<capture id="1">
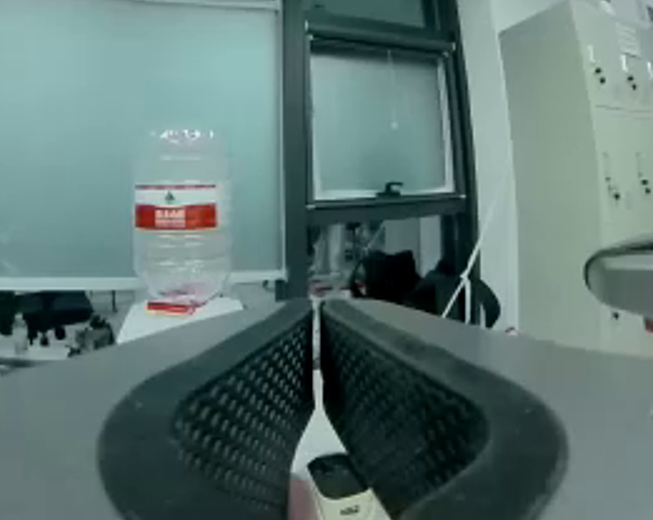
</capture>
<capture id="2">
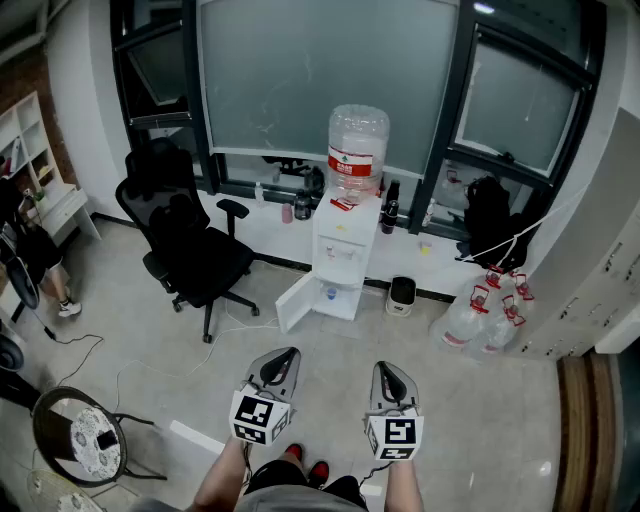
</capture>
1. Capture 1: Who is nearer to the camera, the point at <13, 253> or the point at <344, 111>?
The point at <13, 253>.
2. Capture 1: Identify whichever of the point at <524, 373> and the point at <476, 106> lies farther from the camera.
The point at <476, 106>.
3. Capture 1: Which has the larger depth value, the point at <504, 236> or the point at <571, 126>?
The point at <504, 236>.
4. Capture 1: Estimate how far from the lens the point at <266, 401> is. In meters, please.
0.10 meters.
